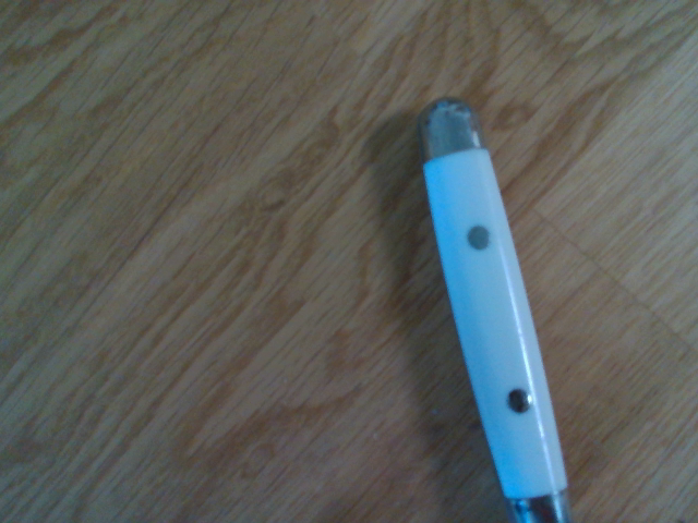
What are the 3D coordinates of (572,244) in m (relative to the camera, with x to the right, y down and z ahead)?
(0.051, -0.002, 0.153)

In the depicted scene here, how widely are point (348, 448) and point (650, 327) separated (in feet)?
0.241

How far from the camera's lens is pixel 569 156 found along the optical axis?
0.156 meters

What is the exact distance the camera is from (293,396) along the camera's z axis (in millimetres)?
148

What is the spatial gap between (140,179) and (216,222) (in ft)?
0.067

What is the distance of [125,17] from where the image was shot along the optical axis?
0.521 feet

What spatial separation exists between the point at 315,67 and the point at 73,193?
0.064 metres

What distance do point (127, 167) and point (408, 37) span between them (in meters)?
0.073

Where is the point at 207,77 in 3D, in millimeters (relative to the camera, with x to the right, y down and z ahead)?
(-34, -42, 158)

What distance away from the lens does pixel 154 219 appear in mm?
153

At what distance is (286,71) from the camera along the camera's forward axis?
0.518 feet

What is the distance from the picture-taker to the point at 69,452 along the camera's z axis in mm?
147

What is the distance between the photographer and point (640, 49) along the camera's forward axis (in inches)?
6.26

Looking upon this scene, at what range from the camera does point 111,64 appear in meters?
0.158

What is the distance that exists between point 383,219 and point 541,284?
0.129 feet

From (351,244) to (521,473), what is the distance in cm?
6.1

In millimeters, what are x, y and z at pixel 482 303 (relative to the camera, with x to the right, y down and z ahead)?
(28, 10, 138)

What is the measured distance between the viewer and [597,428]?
0.148 m
